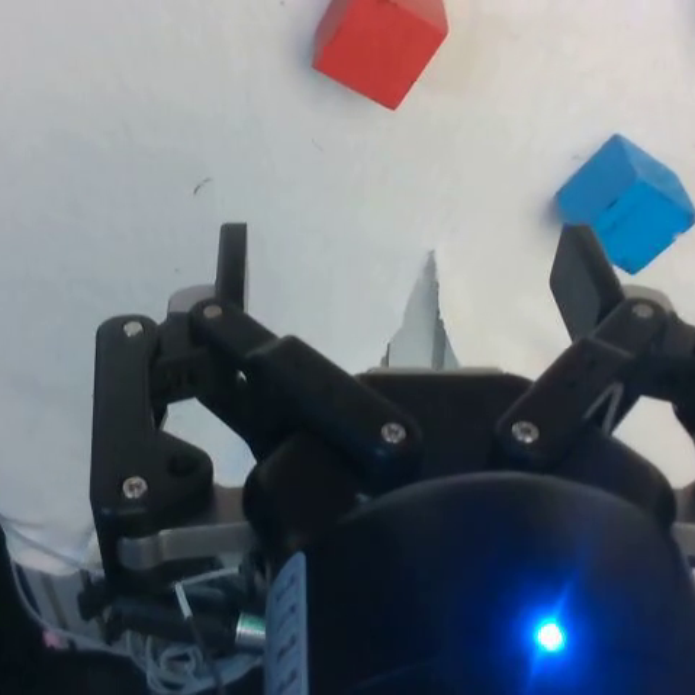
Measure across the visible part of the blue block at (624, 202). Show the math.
Actual span ≈ 6.7 cm
Edge pixels: (585, 163), (667, 245)
Span in pixels = √((667 − 585)² + (245 − 163)²) = 116 px
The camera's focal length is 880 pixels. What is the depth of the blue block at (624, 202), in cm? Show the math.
Depth = focal length × actual span ÷ span in pixels = 880 × 6.7 ÷ 116 = 50.8 cm
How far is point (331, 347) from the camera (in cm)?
64.0
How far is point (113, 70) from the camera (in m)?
0.509
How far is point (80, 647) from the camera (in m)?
0.980
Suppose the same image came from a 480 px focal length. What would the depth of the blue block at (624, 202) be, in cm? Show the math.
Depth = focal length × actual span ÷ span in pixels = 480 × 6.7 ÷ 116 = 27.7 cm
